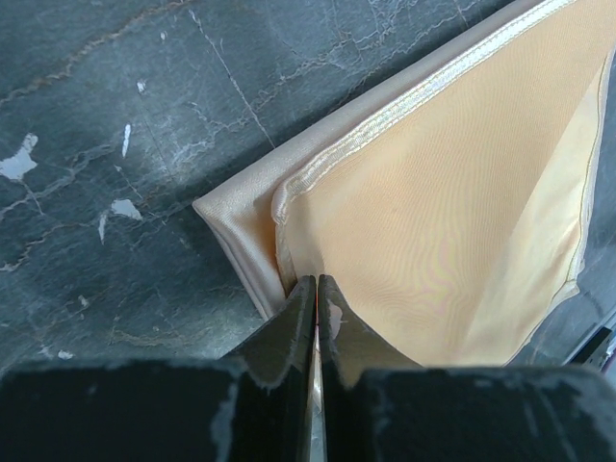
(1) What's the camera's distance to point (x=364, y=183)?
(A) 534 mm (B) 150 mm (C) 283 mm (D) 80 mm
Solution: B
(2) Find the real distance, not the image one, between point (x=603, y=297) and point (x=10, y=215).
(A) 351 mm (B) 242 mm (C) 742 mm (D) 511 mm
Solution: D
(3) Can you tell how far point (x=471, y=123) is from the camera?
(A) 176 mm (B) 49 mm (C) 92 mm
Solution: A
(4) please estimate depth for point (x=37, y=221)
(A) 96 mm (B) 55 mm
Solution: A
(5) Need depth of point (x=10, y=215) from the camera.
(A) 92 mm (B) 20 mm (C) 55 mm (D) 33 mm
Solution: A
(6) Which one is closer to the lens, point (x=603, y=297) or point (x=355, y=265), in this image?
(A) point (x=355, y=265) (B) point (x=603, y=297)
Solution: A
